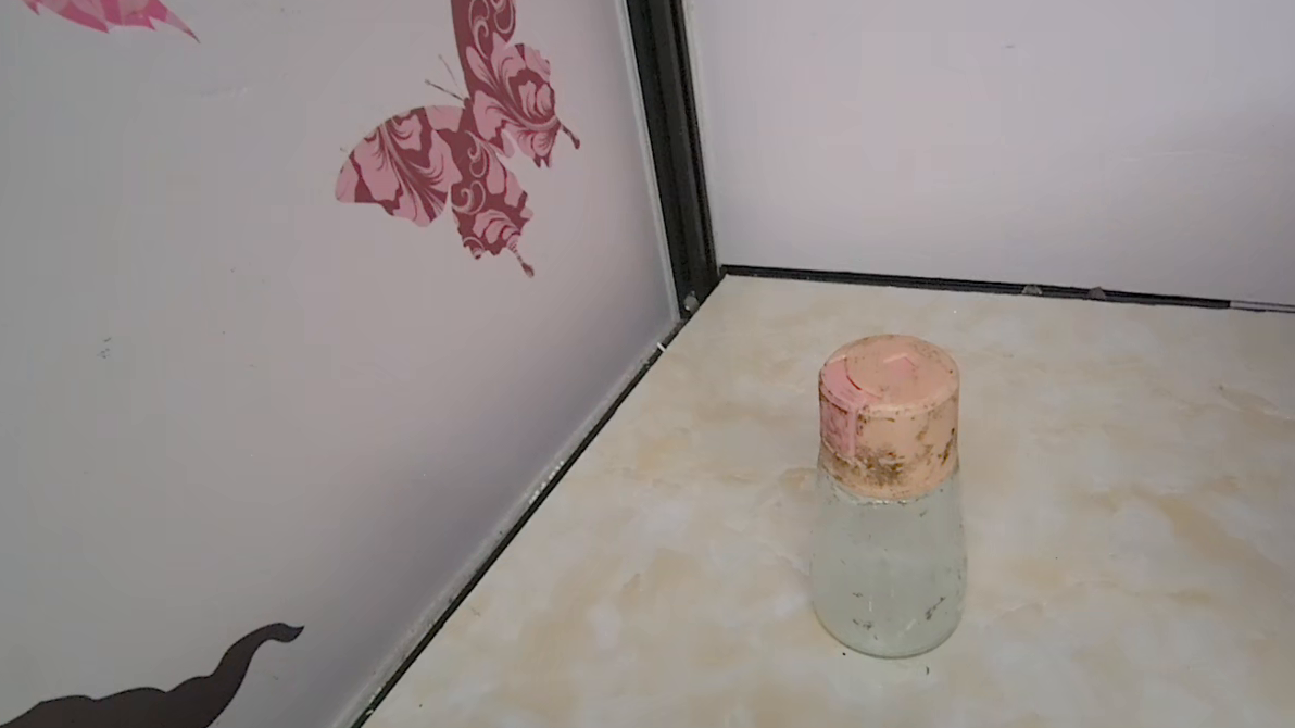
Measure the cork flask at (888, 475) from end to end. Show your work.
Physical span ≈ 11.6 cm
Opposite edges: (888, 335), (888, 657)
Apparent span = 657 − 335 = 322 px
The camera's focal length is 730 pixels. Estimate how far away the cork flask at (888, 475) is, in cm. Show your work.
Depth = focal length × physical span ÷ apparent span = 730 × 11.6 ÷ 322 = 26.3 cm
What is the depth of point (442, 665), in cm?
31.9
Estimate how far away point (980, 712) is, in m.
0.267
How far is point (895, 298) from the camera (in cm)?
49.6
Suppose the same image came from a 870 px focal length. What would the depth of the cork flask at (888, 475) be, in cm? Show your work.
Depth = focal length × physical span ÷ apparent span = 870 × 11.6 ÷ 322 = 31.3 cm
